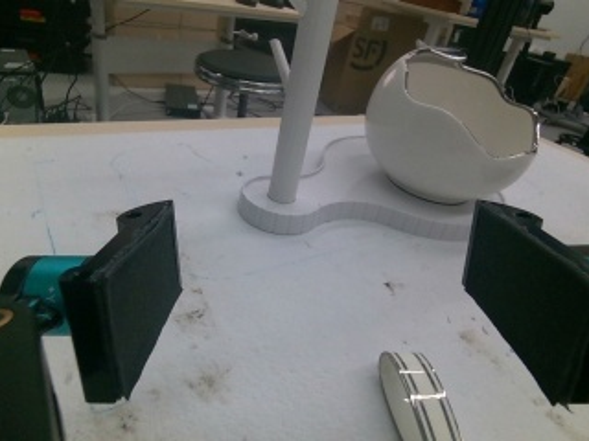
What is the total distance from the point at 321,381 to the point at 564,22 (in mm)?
4210

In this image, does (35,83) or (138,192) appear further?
(35,83)

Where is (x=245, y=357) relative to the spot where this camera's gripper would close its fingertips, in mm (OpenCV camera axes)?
(-30, 55, 69)

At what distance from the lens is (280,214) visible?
26.7 centimetres

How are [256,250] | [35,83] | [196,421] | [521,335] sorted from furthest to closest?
[35,83]
[256,250]
[196,421]
[521,335]

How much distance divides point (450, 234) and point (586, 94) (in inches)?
120.28

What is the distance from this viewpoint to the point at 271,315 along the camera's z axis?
208 millimetres

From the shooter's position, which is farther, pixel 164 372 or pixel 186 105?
pixel 186 105

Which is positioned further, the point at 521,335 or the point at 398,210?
the point at 398,210

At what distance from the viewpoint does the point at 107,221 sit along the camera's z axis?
0.246 meters

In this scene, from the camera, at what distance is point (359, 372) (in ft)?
0.620

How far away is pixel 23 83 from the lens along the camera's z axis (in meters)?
1.331

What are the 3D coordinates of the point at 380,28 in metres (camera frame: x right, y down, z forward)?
(0.515, -1.162, 2.413)

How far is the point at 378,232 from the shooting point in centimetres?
29.8

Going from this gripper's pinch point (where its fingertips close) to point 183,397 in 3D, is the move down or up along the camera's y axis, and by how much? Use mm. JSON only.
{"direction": "down", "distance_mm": 65}

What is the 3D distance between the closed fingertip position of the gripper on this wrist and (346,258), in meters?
0.153

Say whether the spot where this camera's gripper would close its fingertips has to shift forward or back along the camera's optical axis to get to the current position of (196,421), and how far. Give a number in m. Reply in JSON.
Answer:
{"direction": "forward", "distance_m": 0.040}

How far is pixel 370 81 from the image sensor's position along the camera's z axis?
2601mm

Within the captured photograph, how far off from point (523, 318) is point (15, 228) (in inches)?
9.90

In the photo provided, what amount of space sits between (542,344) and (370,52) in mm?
2677

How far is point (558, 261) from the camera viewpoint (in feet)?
0.240

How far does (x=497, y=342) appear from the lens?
0.737 ft

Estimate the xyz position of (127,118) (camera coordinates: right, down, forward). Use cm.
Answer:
(-85.6, -52.4, 202.9)

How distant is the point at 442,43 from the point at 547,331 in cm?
257.0

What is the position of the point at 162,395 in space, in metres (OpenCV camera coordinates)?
(-0.053, 0.071, 0.159)

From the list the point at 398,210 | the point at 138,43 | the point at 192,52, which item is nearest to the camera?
the point at 398,210

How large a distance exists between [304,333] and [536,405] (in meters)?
0.116
